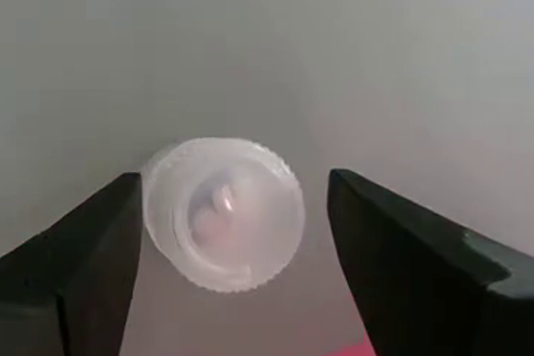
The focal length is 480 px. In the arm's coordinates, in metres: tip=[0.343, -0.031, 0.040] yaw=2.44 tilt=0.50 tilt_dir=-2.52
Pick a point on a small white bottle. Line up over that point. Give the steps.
Small white bottle: at (222, 213)
Spot straight below the gripper: (246, 195)
Offset right in the image ≈ -0.008 m
Offset up in the image ≈ -0.003 m
Image right, in the arm's axes = (cos(yaw), sin(yaw)) = (cos(2.44), sin(2.44)) = (-0.764, 0.645)
Image up, in the arm's axes = (-sin(yaw), cos(yaw)) = (-0.645, -0.764)
Move = offset right * image right + offset up * image up = -0.008 * (-0.764, 0.645) + (-0.003) * (-0.645, -0.764) = (0.008, -0.003) m
Target = tip + move = (0.343, -0.031) + (0.008, -0.003) = (0.351, -0.034) m
Distance to move = sqrt(0.008^2 + (-0.003)^2) = 0.009 m
Already lined up (within 0.02 m)? 0.009 < 0.02, so yes
